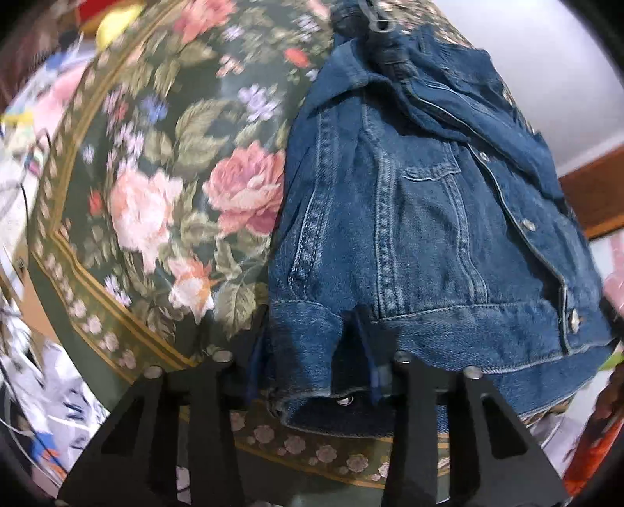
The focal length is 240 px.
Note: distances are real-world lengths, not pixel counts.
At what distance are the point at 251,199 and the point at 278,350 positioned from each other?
8.3 cm

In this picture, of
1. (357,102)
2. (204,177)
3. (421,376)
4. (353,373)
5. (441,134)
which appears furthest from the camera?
(441,134)

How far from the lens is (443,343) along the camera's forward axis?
0.340 feet

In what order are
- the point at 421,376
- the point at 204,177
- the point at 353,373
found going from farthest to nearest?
the point at 204,177, the point at 353,373, the point at 421,376

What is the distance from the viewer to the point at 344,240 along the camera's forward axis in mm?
126

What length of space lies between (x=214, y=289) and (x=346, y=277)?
0.069 m

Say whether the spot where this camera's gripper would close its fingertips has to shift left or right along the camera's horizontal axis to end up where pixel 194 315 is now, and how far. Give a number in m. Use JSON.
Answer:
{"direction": "left", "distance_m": 0.062}

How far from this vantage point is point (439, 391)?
62 millimetres

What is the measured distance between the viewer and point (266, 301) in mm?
125

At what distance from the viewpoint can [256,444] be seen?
101mm

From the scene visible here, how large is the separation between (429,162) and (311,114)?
4.19 inches

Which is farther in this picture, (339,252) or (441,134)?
(441,134)

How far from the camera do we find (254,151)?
13.1cm

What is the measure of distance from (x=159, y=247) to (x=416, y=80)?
0.856 ft

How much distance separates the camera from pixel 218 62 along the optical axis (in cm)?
11.0

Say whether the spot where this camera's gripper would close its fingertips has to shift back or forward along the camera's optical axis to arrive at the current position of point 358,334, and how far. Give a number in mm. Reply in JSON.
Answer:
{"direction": "back", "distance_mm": 37}

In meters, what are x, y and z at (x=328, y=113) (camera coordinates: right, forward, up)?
(0.011, 0.146, 0.096)

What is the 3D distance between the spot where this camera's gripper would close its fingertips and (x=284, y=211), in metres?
0.059

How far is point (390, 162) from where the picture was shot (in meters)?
0.155

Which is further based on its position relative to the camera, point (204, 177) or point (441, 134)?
point (441, 134)

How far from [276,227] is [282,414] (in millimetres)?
97

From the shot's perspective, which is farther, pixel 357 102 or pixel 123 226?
pixel 357 102

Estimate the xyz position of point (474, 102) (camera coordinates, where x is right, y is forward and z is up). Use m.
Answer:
(0.229, 0.231, 0.210)

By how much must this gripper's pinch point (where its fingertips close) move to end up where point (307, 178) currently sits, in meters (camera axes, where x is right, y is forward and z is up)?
(-0.002, 0.002, 0.077)

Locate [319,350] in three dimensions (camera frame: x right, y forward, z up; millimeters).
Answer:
(3, 92, -40)

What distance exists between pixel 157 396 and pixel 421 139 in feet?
0.823

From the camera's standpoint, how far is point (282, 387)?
83mm
